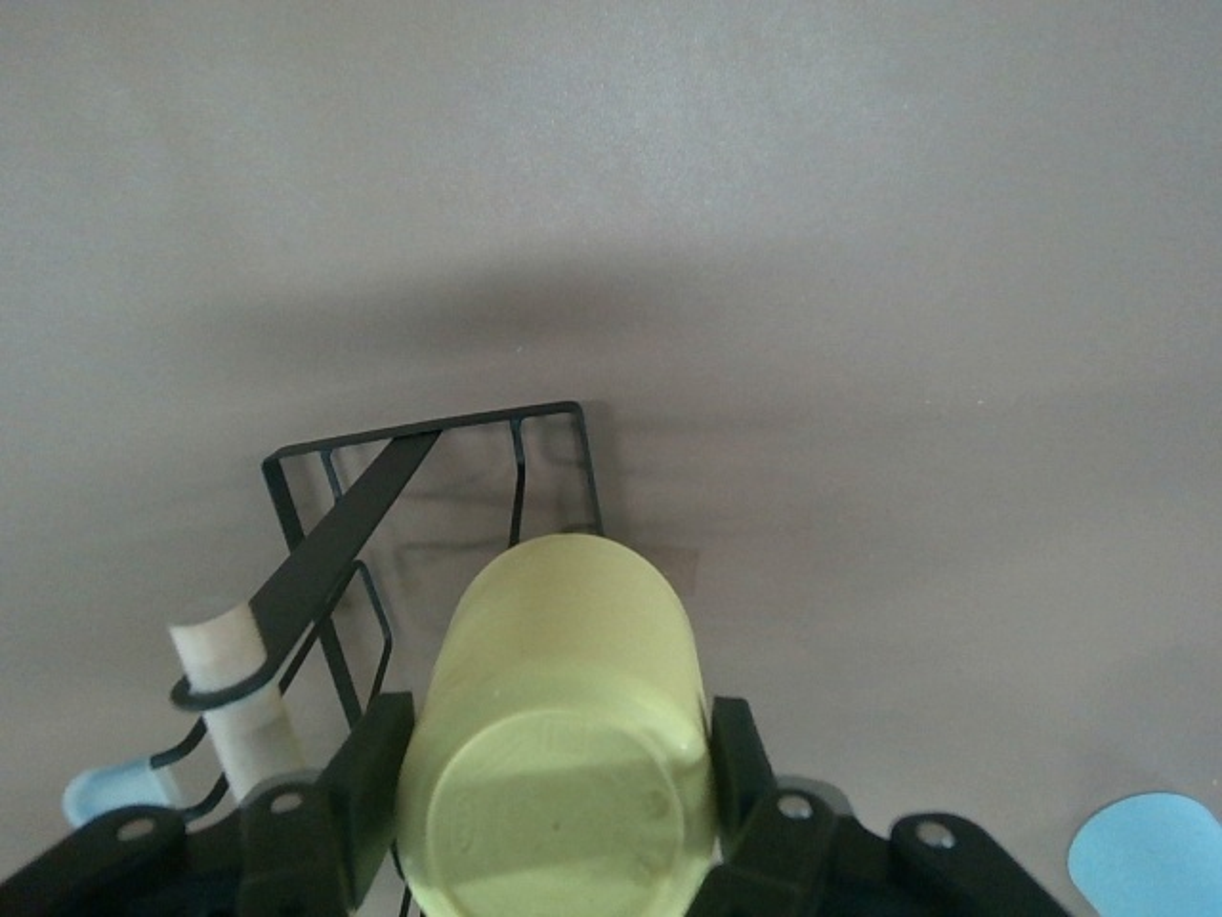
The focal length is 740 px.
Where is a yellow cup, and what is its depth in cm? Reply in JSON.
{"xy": [564, 734], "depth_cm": 12.5}
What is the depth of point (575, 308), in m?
0.288
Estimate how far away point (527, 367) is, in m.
0.295
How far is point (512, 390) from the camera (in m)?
0.298
